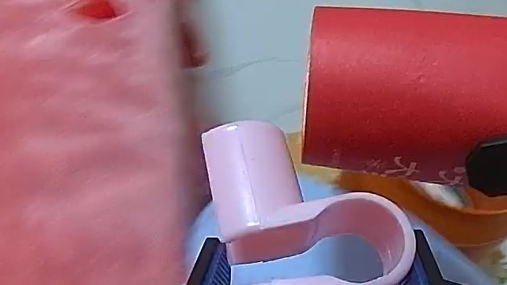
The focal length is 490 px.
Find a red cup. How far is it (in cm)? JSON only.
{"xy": [403, 90], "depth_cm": 12.9}
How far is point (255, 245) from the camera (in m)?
0.11
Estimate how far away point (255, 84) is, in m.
0.97
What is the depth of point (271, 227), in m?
0.10
